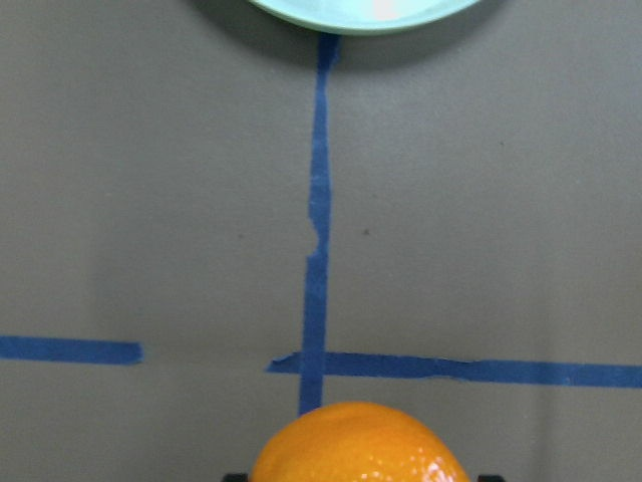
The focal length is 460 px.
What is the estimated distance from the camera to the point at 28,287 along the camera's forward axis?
0.196 metres

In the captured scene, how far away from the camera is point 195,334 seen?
0.197m

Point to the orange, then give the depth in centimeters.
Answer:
(359, 444), 15.1 centimeters

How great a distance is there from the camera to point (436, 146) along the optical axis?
209mm

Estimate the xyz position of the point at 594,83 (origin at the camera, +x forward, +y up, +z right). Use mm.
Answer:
(214, 72, 126)

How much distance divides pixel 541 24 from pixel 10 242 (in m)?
0.256

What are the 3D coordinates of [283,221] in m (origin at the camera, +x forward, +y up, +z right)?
(0.203, 0.008, -0.017)

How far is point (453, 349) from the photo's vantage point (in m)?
0.201

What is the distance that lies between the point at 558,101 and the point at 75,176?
0.716 feet

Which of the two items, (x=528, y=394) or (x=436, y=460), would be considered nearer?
(x=436, y=460)

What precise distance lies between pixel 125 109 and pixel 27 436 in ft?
0.472

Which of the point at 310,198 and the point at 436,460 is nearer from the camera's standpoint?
the point at 436,460

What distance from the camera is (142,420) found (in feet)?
0.636

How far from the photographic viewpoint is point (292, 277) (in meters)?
0.201

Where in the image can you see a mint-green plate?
(361, 11)

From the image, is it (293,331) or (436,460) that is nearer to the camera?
(436,460)

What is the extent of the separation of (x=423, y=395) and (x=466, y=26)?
0.548 ft

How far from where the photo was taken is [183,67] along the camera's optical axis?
20.6 cm

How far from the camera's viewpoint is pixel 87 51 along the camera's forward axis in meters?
0.205
